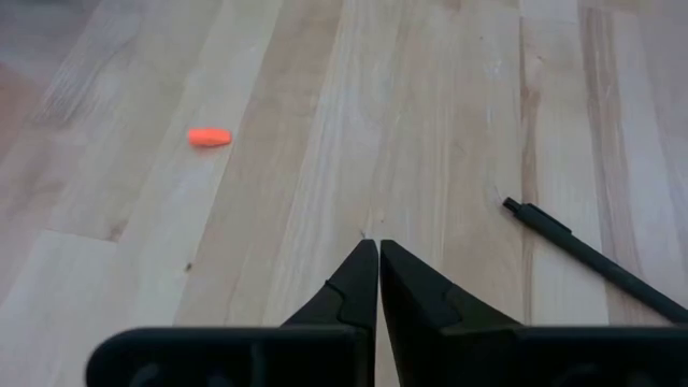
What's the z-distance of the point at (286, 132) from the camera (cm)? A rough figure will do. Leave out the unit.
23
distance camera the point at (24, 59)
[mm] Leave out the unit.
249
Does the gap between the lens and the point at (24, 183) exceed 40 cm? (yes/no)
No.
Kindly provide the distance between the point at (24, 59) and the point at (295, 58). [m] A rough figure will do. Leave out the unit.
0.19
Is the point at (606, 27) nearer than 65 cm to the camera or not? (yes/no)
Yes.
